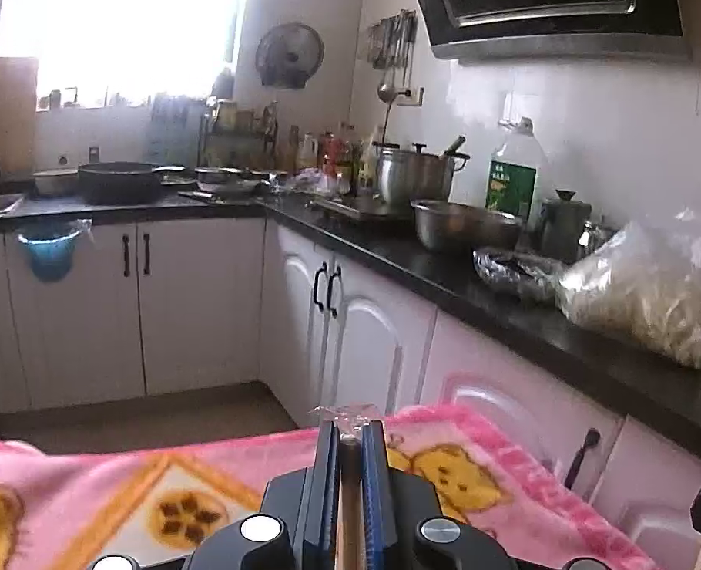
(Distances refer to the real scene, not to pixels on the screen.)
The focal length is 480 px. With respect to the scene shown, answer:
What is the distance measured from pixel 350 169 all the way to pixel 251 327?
711mm

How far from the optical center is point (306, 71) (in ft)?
6.27

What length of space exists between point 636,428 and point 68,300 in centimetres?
140.6

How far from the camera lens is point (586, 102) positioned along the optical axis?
1.08 meters

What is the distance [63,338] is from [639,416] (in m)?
1.45

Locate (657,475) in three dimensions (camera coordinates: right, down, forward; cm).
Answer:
(37.7, 22.4, 45.9)

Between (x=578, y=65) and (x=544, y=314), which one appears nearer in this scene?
(x=544, y=314)

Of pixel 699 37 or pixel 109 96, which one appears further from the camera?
pixel 109 96

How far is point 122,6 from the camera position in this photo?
1.55 metres

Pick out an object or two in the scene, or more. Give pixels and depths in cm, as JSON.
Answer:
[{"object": "filled plastic bag", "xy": [650, 304], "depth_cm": 57.2}, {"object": "steel bowl", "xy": [465, 223], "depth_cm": 97.3}, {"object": "pink cartoon-bear blanket", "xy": [80, 512], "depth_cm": 41.8}, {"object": "black counter", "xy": [693, 381], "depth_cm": 49.8}]

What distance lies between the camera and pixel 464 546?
2.79 inches

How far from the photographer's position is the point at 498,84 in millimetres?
1346

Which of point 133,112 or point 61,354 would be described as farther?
point 133,112

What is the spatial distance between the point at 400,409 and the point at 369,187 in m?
1.02

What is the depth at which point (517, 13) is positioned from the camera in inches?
43.54

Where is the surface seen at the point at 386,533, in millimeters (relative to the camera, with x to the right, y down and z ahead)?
(6, 44, 76)

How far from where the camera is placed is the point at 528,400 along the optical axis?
654 mm

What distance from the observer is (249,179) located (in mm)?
1665
